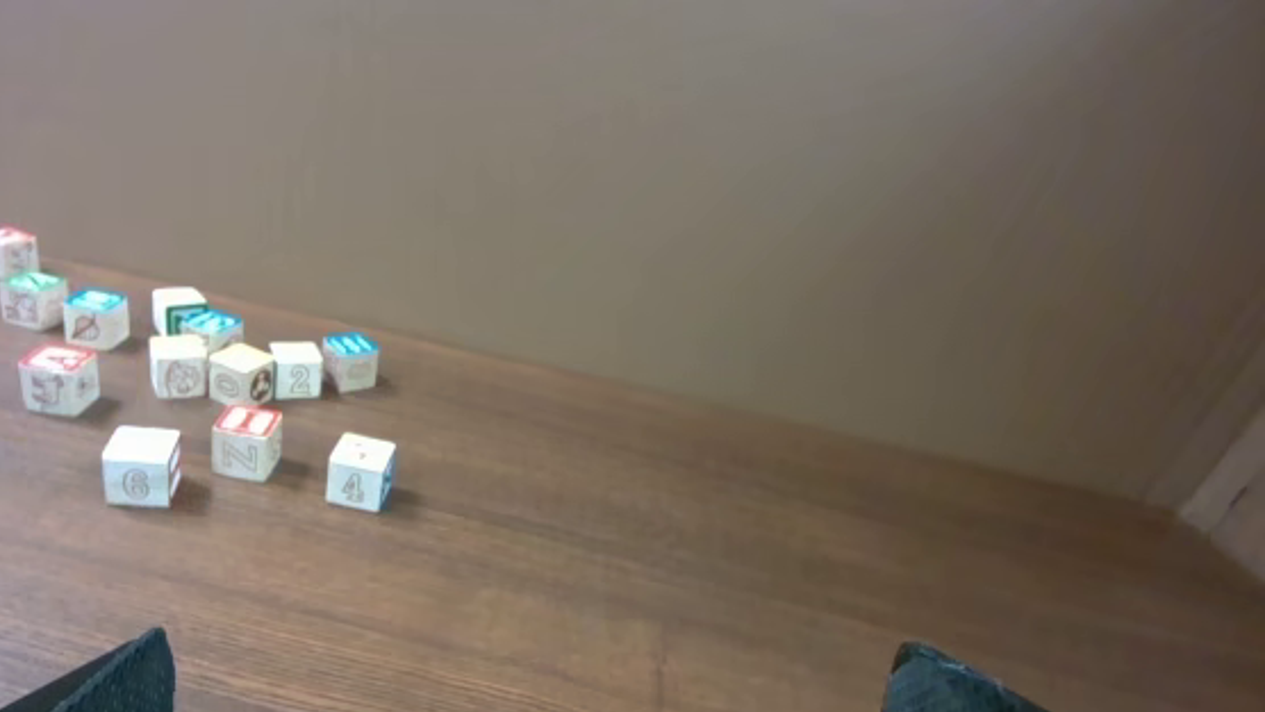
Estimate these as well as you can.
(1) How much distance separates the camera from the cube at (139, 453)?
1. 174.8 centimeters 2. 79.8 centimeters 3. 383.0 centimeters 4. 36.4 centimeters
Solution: 4
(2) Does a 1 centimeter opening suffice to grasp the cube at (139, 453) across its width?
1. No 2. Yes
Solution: 1
